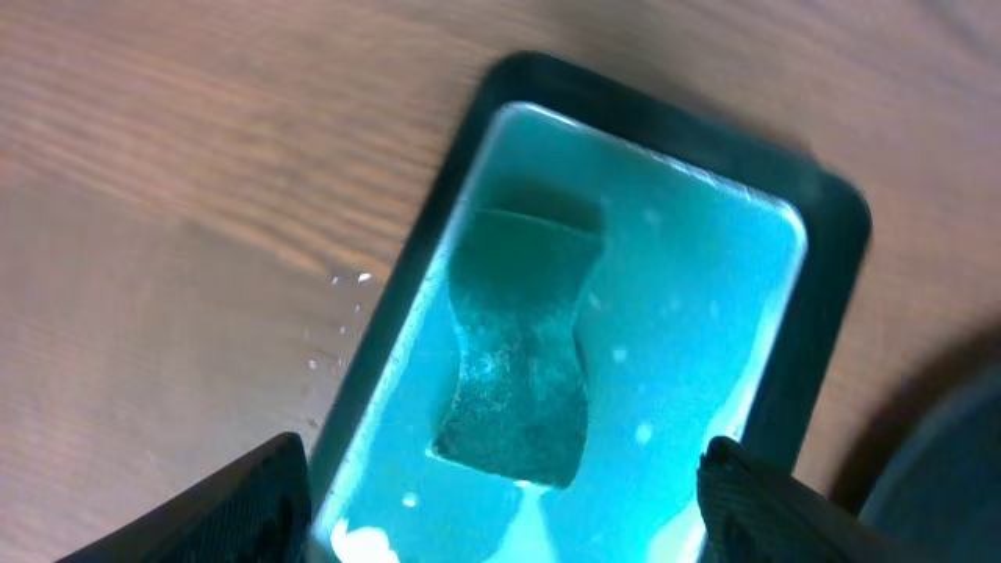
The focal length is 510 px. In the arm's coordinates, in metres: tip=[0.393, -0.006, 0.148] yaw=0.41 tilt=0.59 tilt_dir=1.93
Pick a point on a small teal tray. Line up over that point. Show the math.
Small teal tray: pixel (751, 249)
Where the gripper would land: (492, 398)
Gap right in the image ≈ 0.131 m
Gap up in the image ≈ 0.072 m
Image right, in the arm's axes = (cos(yaw), sin(yaw)) = (cos(0.41), sin(0.41)) = (0.917, 0.399)
Image up, in the arm's axes = (-sin(yaw), cos(yaw)) = (-0.399, 0.917)
Move = gap right · image right + gap up · image up = 0.131 · (0.917, 0.399) + 0.072 · (-0.399, 0.917) = (0.091, 0.118) m
Target = tip + move = (0.393, -0.006) + (0.091, 0.118) = (0.484, 0.112) m
Distance to move = √(0.091² + 0.118²) = 0.149 m
Already lined up (within 0.02 m)? 0.149 ≥ 0.02, so no
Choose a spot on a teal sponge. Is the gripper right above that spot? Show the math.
Teal sponge: pixel (520, 368)
Where the gripper would land: (492, 398)
Gap right in the image ≈ 0.012 m
Gap up in the image ≈ 0.012 m
Image right, in the arm's axes = (cos(yaw), sin(yaw)) = (cos(0.41), sin(0.41)) = (0.917, 0.399)
Image up, in the arm's axes = (-sin(yaw), cos(yaw)) = (-0.399, 0.917)
Move = gap right · image right + gap up · image up = 0.012 · (0.917, 0.399) + 0.012 · (-0.399, 0.917) = (0.006, 0.016) m
Target = tip + move = (0.393, -0.006) + (0.006, 0.016) = (0.399, 0.010) m
Distance to move = √(0.006² + 0.016²) = 0.017 m
Lined up (within 0.02 m)? 0.017 < 0.02, so yes
